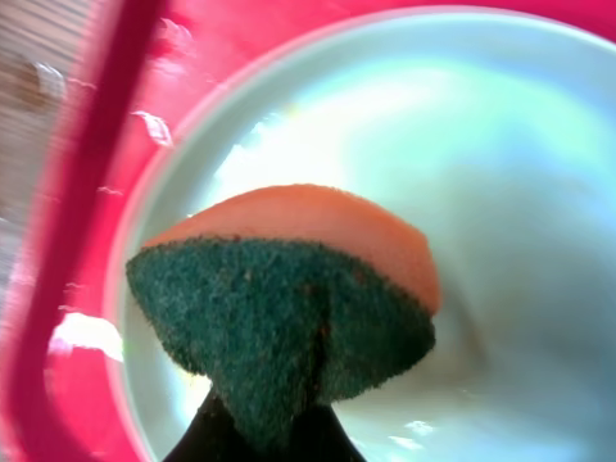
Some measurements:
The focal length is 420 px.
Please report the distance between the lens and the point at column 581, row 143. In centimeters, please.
13.2 cm
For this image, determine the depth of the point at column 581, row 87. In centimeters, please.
12.9 cm
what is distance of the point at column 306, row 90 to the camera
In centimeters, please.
13.3 cm
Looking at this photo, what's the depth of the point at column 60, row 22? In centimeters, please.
13.3 cm
